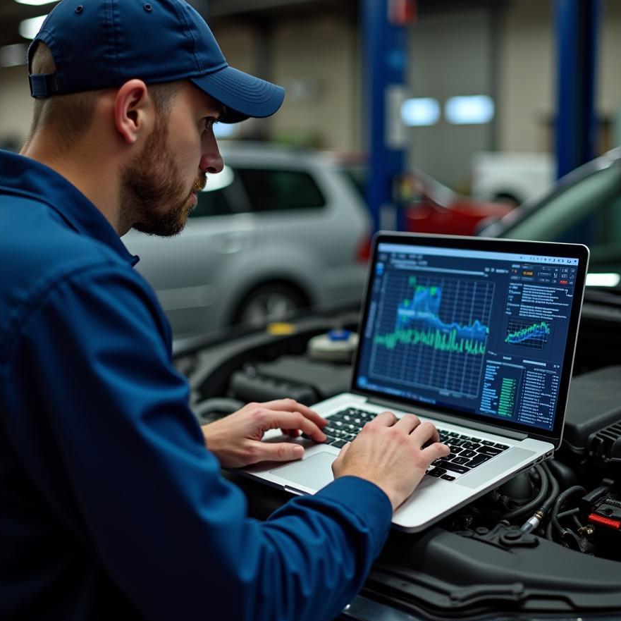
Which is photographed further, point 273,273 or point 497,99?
point 497,99

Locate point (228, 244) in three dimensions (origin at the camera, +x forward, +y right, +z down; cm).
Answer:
(536, -56, -45)

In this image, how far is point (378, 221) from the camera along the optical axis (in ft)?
17.9

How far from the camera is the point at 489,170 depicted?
13.1 meters

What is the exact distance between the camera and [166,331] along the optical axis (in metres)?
1.01

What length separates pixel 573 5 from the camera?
17.6 feet

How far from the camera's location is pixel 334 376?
2067mm

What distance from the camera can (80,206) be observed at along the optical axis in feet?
3.33

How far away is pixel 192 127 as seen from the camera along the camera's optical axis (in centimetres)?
111

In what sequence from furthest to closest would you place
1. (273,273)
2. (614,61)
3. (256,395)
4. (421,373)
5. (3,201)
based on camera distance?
(614,61) > (273,273) > (256,395) > (421,373) > (3,201)

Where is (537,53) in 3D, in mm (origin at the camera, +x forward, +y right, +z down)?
(15324, 4376, -4947)

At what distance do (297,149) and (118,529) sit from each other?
5522 mm

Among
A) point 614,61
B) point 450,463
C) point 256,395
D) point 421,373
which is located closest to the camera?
point 450,463

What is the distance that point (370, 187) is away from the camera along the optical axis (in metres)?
5.51

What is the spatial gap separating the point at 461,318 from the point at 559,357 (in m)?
0.21

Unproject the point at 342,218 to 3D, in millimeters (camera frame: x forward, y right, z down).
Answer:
(5912, 237, -686)

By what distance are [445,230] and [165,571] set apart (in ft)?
28.8

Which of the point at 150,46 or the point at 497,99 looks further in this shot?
the point at 497,99

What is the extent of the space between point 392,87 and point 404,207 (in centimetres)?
82

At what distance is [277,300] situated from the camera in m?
5.67

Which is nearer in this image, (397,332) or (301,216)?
(397,332)

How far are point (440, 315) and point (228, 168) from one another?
4.14 metres

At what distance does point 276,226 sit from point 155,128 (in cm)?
456
